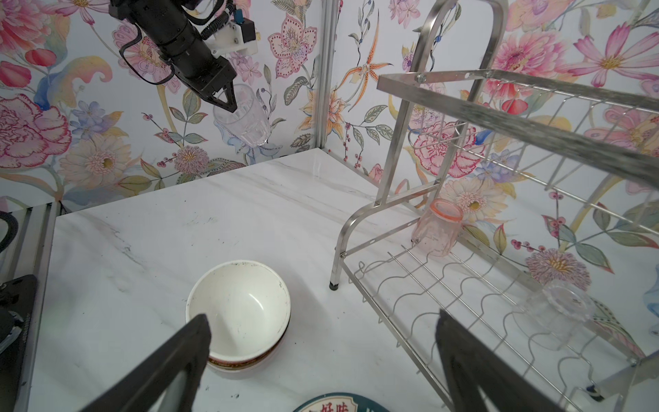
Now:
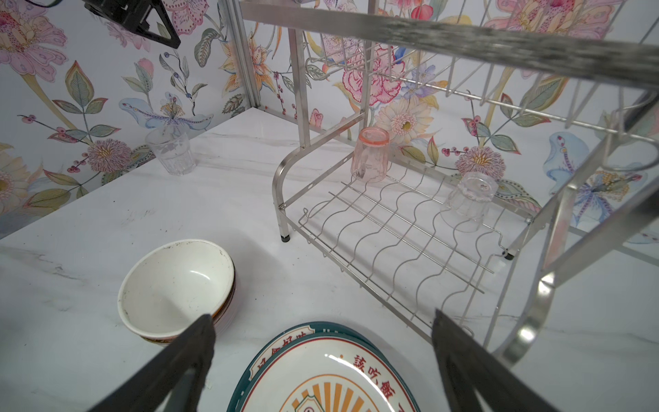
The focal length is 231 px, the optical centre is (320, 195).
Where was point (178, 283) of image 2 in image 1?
[232, 302]
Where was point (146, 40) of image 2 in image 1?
[252, 76]
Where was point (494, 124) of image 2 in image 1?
[583, 231]
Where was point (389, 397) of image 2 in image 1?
out of view
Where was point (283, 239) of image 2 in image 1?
[331, 286]
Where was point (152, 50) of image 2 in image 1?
[253, 85]
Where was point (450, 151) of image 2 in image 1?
[521, 245]
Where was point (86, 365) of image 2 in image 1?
[127, 356]
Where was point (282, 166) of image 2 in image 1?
[355, 217]
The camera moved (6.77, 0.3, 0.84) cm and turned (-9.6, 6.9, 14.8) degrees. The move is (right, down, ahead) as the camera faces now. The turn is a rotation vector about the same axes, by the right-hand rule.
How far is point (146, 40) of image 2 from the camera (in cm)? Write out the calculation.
In image 1: (252, 76)
Lens distortion: small, but non-square pixels can throw off triangulation
Depth by eye ≈ 56.1 cm
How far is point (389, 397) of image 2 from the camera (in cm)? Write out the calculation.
In image 1: out of view, so can't triangulate
Depth by eye ≈ 25.0 cm
